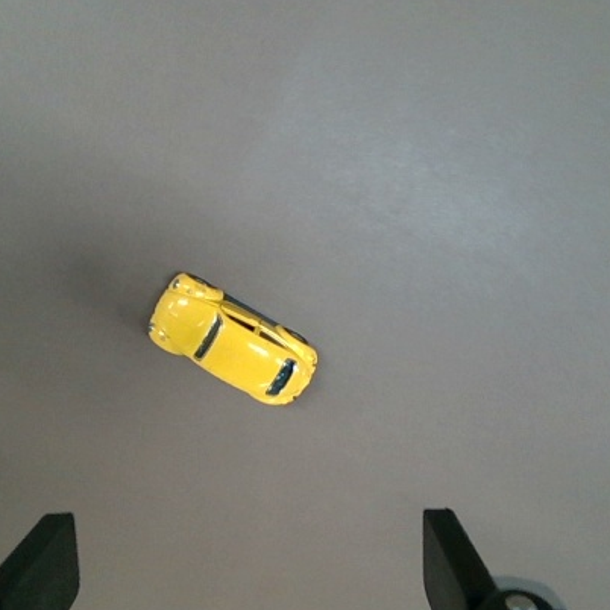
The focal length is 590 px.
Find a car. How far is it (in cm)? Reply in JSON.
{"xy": [201, 323], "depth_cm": 33.2}
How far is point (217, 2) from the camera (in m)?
0.336
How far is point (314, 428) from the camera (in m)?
0.389
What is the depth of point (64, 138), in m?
0.350
